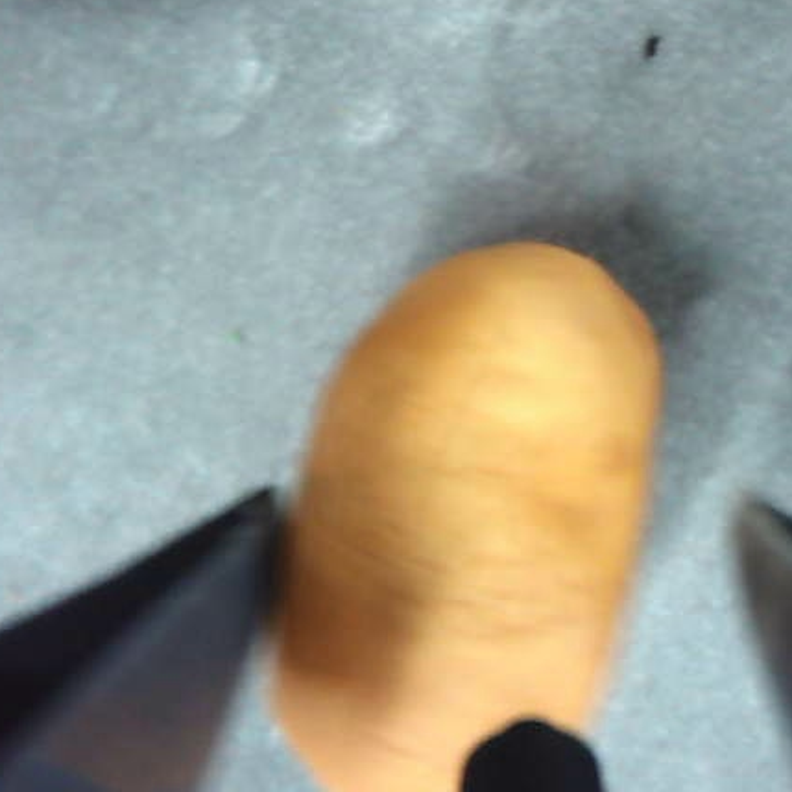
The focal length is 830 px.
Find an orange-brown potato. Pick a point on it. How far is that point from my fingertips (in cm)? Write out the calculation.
Where the fingertips would meet: at (519, 507), depth ≈ 13.4 cm
Orange-brown potato: at (471, 510), depth ≈ 11.1 cm
Forward = object depth - fingertip depth = 11.1 - 13.4 = -2.3 cm
Right of the fingertips ≈ -0.6 cm
Down from the fingertips ≈ -0.4 cm
Distance = sqrt(forward^2 + right^2 + down^2) = sqrt((-2.3)^2 + (-0.6)^2 + (-0.4)^2) = 2.4 cm
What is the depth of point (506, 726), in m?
0.095
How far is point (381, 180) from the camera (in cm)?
16.1
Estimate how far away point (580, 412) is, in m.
0.115
